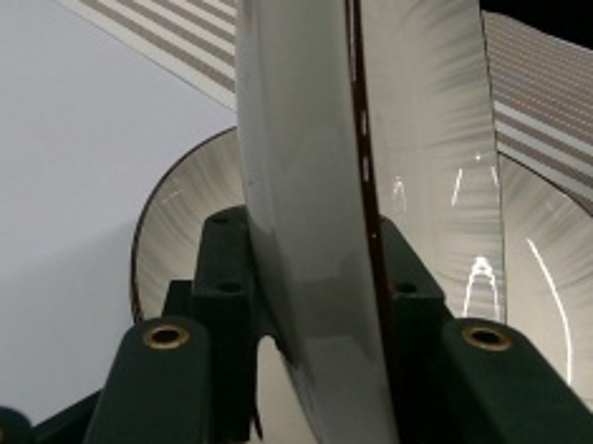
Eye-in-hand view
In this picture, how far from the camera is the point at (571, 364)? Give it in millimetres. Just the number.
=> 202
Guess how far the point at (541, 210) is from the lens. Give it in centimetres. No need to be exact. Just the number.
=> 24
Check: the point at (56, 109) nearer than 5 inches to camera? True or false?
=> false
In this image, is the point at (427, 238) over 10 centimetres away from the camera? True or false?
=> true
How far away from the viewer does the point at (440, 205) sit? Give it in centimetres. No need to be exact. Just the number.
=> 21
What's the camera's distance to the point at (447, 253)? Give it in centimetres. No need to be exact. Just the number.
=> 21
